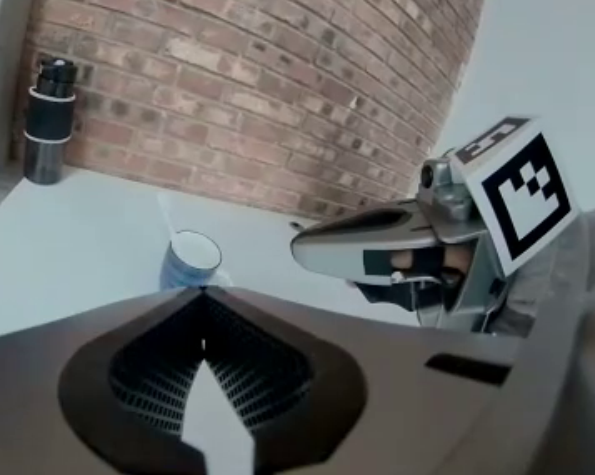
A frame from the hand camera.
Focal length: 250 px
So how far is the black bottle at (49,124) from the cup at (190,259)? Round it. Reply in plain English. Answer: Estimated: 0.35 m.
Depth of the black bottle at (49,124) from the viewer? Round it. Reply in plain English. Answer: Its depth is about 0.26 m.
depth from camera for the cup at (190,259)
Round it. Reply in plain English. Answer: Its depth is about 0.31 m.
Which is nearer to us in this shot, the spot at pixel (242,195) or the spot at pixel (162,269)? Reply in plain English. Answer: The spot at pixel (162,269) is in front.
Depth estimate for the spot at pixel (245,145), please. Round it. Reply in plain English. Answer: Estimated at 0.61 m.
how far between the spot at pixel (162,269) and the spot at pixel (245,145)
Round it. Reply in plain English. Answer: Just about 0.41 m.
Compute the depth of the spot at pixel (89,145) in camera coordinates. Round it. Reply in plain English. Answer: The spot at pixel (89,145) sits about 0.40 m away.
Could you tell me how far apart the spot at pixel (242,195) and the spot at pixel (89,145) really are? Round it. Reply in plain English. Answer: roughly 0.44 m
